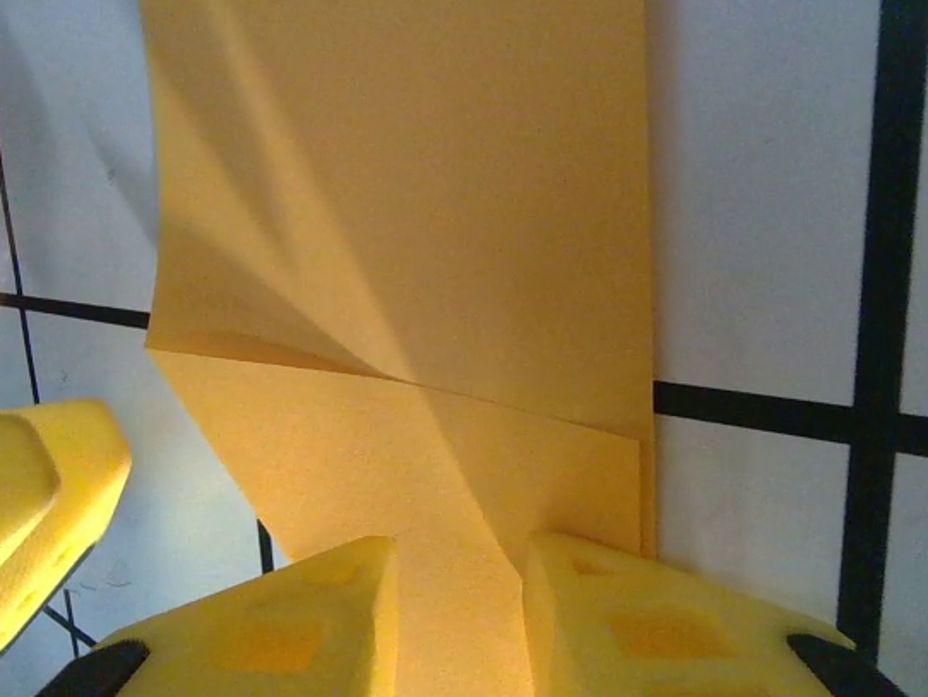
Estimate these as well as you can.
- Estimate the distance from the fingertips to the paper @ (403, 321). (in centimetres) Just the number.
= 3.6
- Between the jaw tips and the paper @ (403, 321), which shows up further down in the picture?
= the jaw tips
